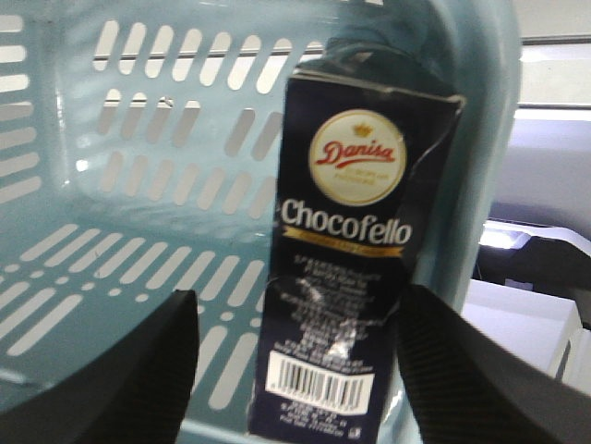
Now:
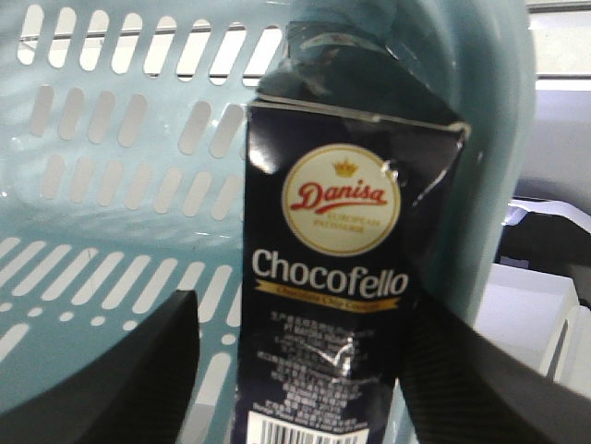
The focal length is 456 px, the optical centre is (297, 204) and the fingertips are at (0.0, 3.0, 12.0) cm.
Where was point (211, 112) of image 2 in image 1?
[255, 118]
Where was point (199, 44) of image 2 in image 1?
[249, 57]
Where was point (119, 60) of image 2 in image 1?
[179, 69]
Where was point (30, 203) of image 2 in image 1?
[89, 195]
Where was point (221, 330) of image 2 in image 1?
[250, 314]
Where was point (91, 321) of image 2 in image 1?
[136, 298]
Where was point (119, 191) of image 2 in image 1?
[168, 187]
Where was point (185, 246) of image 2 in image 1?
[222, 241]
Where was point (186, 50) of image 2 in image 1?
[238, 62]
